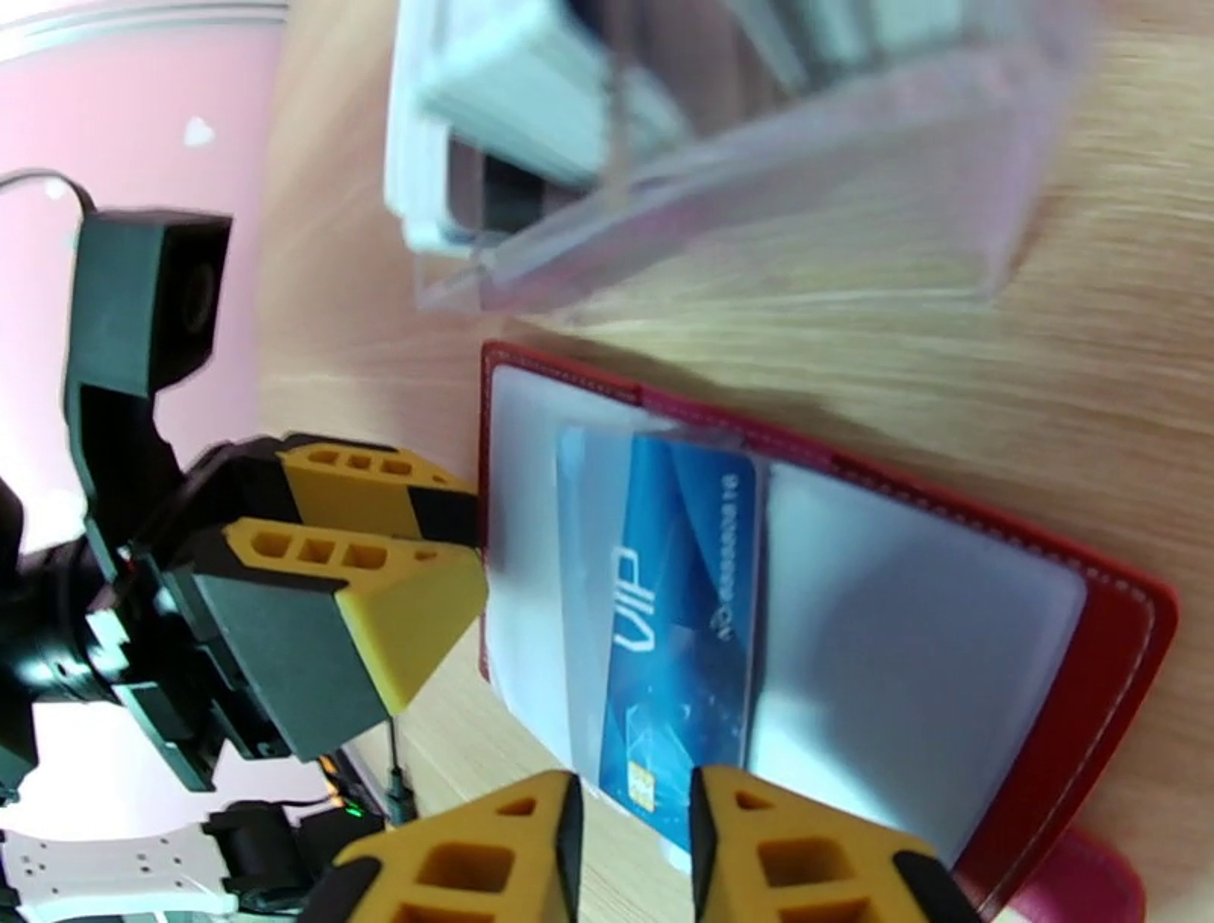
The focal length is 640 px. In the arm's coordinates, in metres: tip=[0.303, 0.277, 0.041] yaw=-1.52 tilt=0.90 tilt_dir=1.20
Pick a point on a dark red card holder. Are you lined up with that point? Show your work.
Dark red card holder: at (1128, 620)
Spot straight below the gripper: (743, 738)
Offset right in the picture ~ 0.059 m
Offset up in the picture ~ 0.035 m
Picture right, in the arm's axes = (cos(yaw), sin(yaw)) = (cos(-1.52), sin(-1.52)) = (0.051, -0.999)
Picture up, in the arm's axes = (-sin(yaw), cos(yaw)) = (0.999, 0.051)
Move = offset right * picture right + offset up * picture up = 0.059 * (0.051, -0.999) + 0.035 * (0.999, 0.051) = (0.038, -0.057) m
New position = tip + move = (0.303, 0.277) + (0.038, -0.057) = (0.341, 0.220) m
Length of the move = sqrt(0.038**2 + (-0.057)**2) = 0.069 m
Lined up (within 0.02 m)? 0.069 >= 0.02, so no
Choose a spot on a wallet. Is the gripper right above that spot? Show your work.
Wallet: at (958, 661)
Spot straight below the gripper: (743, 738)
Offset right in the picture ~ 0.035 m
Offset up in the picture ~ 0.025 m
Picture right, in the arm's axes = (cos(yaw), sin(yaw)) = (cos(-1.52), sin(-1.52)) = (0.051, -0.999)
Picture up, in the arm's axes = (-sin(yaw), cos(yaw)) = (0.999, 0.051)
Move = offset right * picture right + offset up * picture up = 0.035 * (0.051, -0.999) + 0.025 * (0.999, 0.051) = (0.027, -0.034) m
New position = tip + move = (0.303, 0.277) + (0.027, -0.034) = (0.330, 0.243) m
Length of the move = sqrt(0.027**2 + (-0.034)**2) = 0.043 m
Lined up (within 0.02 m)? 0.043 >= 0.02, so no
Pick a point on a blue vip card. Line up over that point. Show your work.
Blue vip card: at (680, 553)
Spot straight below the gripper: (743, 738)
Offset right in the picture ~ -0.014 m
Offset up in the picture ~ 0.033 m
Picture right, in the arm's axes = (cos(yaw), sin(yaw)) = (cos(-1.52), sin(-1.52)) = (0.051, -0.999)
Picture up, in the arm's axes = (-sin(yaw), cos(yaw)) = (0.999, 0.051)
Move = offset right * picture right + offset up * picture up = -0.014 * (0.051, -0.999) + 0.033 * (0.999, 0.051) = (0.032, 0.016) m
New position = tip + move = (0.303, 0.277) + (0.032, 0.016) = (0.335, 0.293) m
Length of the move = sqrt(0.032**2 + 0.016**2) = 0.036 m
Lined up to begin with (within 0.02 m)? 0.036 >= 0.02, so no
